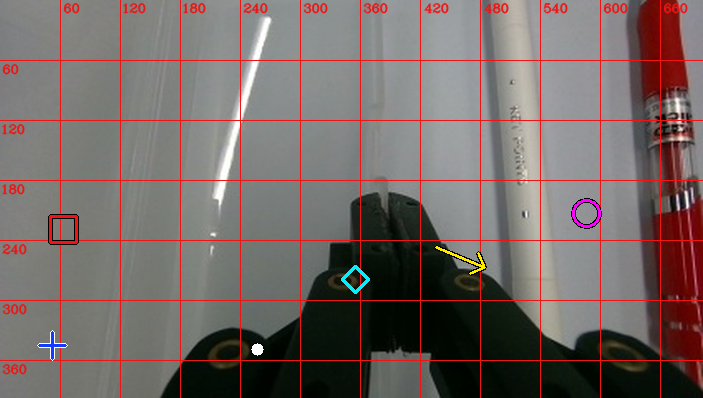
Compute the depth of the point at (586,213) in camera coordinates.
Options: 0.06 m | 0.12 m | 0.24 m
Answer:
0.12 m
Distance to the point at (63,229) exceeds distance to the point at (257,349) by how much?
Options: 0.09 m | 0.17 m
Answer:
0.09 m
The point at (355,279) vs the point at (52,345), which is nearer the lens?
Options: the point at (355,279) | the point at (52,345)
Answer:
the point at (355,279)
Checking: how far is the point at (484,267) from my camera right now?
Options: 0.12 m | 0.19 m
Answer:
0.12 m
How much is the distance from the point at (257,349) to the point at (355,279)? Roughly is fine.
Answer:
0.02 m.
